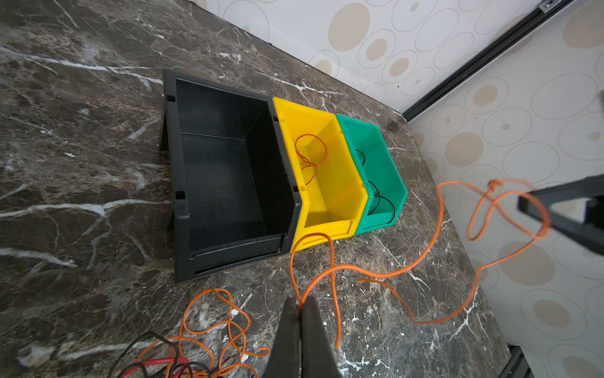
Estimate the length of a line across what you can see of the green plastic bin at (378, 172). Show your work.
Real size ≈ 18.3 cm
Opposite edges: (366, 122), (383, 227)
Size in the image = √((383 − 366)² + (227 − 122)²) = 106 px
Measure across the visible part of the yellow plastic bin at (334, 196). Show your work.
Real size ≈ 18.1 cm
Opposite edges: (315, 109), (333, 239)
Size in the image = √((333 − 315)² + (239 − 109)²) = 131 px
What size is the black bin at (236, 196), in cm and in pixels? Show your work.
Real size ≈ 18.1 cm
Opposite edges: (220, 84), (241, 263)
Size in the image = √((241 − 220)² + (263 − 84)²) = 180 px
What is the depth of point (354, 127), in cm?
38.7
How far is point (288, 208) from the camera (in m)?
0.234
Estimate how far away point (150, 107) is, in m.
0.261
